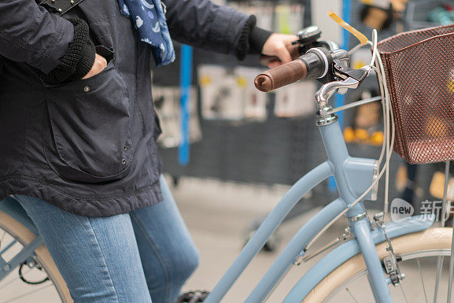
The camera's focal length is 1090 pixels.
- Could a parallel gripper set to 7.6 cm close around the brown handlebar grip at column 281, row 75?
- Yep
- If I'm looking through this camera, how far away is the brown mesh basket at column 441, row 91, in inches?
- 79.1 in
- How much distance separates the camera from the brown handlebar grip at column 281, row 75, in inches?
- 78.6 in
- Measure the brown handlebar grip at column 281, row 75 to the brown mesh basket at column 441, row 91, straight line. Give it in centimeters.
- 29.5 cm
